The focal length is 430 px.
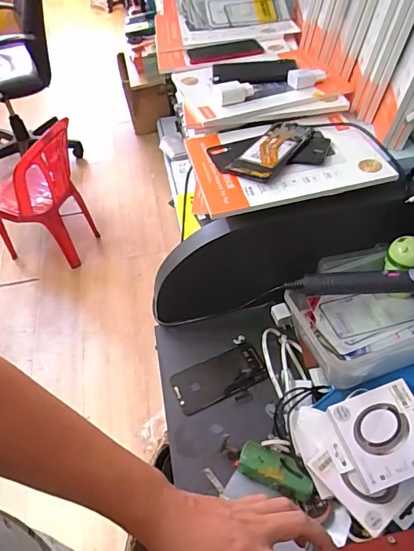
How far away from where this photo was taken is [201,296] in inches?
28.09

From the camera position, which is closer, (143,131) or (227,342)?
(227,342)

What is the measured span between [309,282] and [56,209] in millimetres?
1375

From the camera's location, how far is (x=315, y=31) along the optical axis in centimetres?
85.8

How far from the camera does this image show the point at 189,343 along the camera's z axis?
28.42 inches

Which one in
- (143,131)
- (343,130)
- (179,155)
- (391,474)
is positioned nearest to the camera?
(391,474)

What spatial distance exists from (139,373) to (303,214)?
3.696ft

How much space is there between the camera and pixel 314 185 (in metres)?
0.599

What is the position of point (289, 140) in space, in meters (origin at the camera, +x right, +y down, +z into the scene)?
(0.123, -0.202, 0.647)

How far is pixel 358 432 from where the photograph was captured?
524 mm

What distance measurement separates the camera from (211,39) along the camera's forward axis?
92.6cm

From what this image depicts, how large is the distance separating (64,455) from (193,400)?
0.301 metres

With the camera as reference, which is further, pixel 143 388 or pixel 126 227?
pixel 126 227

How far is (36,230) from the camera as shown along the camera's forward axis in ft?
6.418

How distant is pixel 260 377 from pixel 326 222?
257mm

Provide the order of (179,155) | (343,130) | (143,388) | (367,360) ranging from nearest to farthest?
(367,360) < (343,130) < (143,388) < (179,155)

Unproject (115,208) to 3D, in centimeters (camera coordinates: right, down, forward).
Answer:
(-45.8, -33.3, 216.0)

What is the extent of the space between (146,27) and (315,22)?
151.0 centimetres

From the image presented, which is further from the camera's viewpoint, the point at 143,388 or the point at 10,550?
the point at 143,388

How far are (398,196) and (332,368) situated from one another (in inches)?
10.42

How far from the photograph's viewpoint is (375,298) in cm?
65.9

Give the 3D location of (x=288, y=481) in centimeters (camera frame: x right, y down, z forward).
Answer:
(10.3, 26.2, 54.9)

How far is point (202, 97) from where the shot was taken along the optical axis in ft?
2.633
